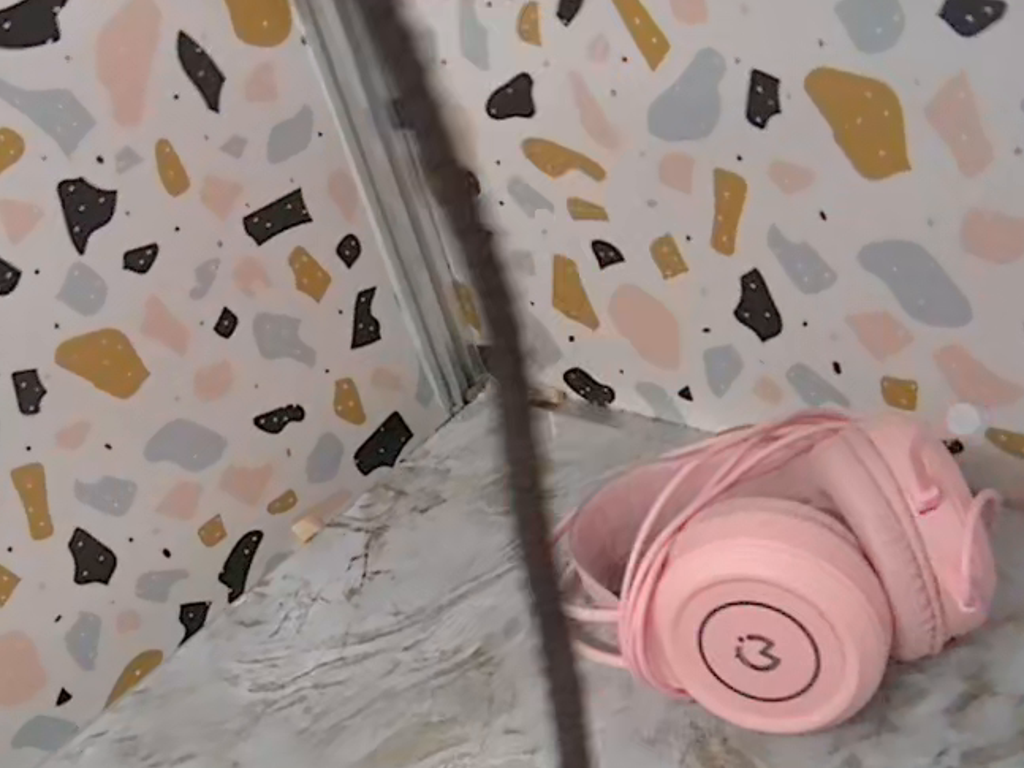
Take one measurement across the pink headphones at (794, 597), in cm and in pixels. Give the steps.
True span ≈ 13.6 cm
Opposite edges: (748, 429), (830, 726)
Span in the image = √((830 − 748)² + (726 − 429)²) = 308 px
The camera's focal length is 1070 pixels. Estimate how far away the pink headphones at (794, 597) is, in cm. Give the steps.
Depth = focal length × true span ÷ span in the image = 1070 × 13.6 ÷ 308 = 47.2 cm
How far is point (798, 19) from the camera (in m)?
0.510
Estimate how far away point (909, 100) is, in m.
0.491
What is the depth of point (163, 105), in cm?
70.1
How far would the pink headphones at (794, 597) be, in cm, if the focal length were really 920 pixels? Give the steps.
Depth = focal length × true span ÷ span in the image = 920 × 13.6 ÷ 308 = 40.6 cm
